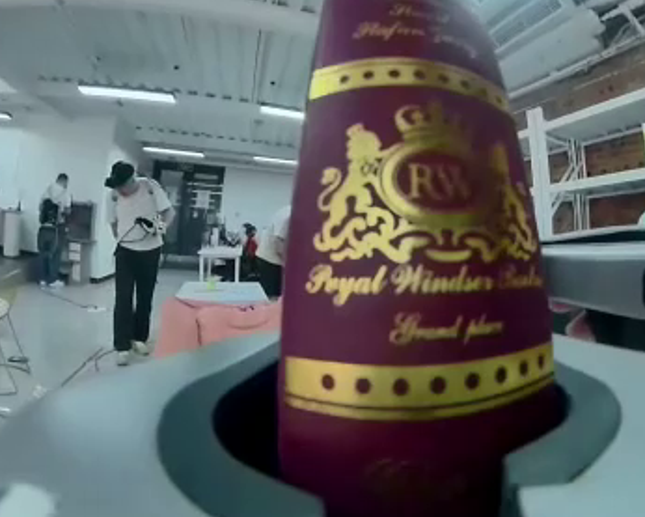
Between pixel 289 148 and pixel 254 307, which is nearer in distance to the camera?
pixel 254 307

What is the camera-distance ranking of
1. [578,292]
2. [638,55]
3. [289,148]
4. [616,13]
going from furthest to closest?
[289,148]
[638,55]
[616,13]
[578,292]

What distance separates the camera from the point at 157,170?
17.252 ft

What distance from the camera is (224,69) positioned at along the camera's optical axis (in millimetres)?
2823

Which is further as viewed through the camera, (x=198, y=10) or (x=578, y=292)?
(x=198, y=10)

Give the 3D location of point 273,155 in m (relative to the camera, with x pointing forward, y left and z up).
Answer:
(4.970, 0.950, 1.820)

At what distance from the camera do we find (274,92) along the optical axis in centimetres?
331.9

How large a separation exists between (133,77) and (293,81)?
2187mm

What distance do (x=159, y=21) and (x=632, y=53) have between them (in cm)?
405.2

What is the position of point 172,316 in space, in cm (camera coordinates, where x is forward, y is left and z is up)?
(100.0, 52.4, -21.5)

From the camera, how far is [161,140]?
15.892 ft

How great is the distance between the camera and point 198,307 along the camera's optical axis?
1.108 meters

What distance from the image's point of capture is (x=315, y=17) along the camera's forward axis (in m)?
1.769

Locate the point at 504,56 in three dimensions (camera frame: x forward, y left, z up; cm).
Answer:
(155.8, -142.5, 157.8)

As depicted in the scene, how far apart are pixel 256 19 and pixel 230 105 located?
216.5cm

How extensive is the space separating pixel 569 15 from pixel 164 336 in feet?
9.095

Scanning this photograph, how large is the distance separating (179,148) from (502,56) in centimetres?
534.2

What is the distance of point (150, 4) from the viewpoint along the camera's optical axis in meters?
1.502

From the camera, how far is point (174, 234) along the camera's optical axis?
5.671m

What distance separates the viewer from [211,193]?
18.350 feet

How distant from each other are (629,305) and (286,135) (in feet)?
16.803

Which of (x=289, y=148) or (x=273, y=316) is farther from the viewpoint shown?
(x=289, y=148)

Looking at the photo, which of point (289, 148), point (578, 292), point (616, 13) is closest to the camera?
point (578, 292)
